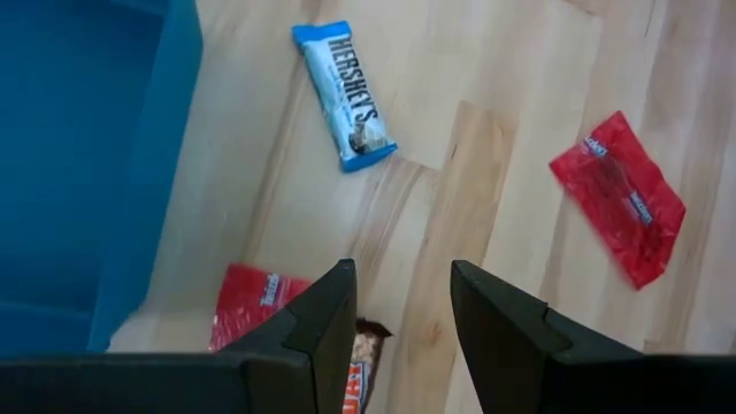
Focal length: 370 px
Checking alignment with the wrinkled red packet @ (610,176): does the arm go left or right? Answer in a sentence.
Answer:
For alignment with the wrinkled red packet @ (610,176), the direction of travel is right.
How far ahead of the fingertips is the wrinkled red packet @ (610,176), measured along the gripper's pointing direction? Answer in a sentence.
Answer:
Ignoring sideways offset, the wrinkled red packet @ (610,176) is ahead of the fingertips along the gripper's pointing direction by 14.4 centimeters.
